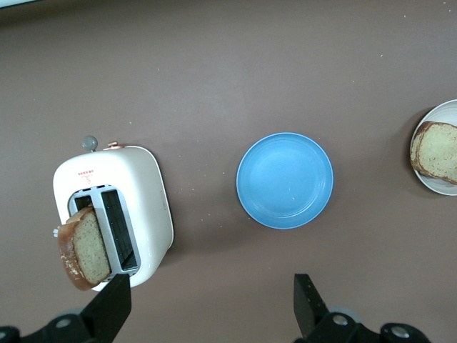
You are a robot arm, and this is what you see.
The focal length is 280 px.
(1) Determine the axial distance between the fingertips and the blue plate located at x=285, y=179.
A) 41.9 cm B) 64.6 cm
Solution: A
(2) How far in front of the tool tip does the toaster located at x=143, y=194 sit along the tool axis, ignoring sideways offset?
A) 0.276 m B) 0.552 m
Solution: A
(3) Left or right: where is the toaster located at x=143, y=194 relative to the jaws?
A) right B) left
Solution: B
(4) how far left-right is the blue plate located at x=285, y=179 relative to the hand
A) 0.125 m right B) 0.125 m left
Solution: A
